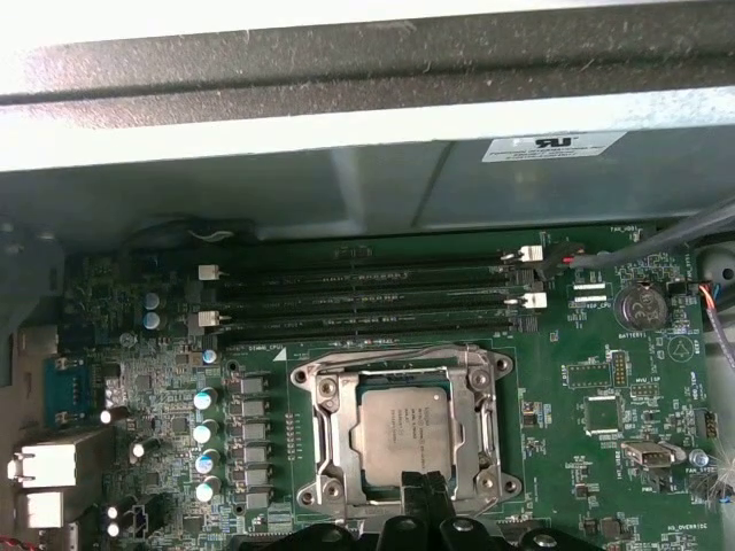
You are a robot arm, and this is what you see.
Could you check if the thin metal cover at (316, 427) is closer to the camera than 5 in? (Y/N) N.
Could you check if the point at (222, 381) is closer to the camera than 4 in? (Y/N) N.
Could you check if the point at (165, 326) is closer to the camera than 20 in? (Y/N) Y.
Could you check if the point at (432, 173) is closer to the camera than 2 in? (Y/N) N.
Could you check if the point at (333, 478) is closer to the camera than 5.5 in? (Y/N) N.
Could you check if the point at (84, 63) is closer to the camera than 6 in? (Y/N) Y.
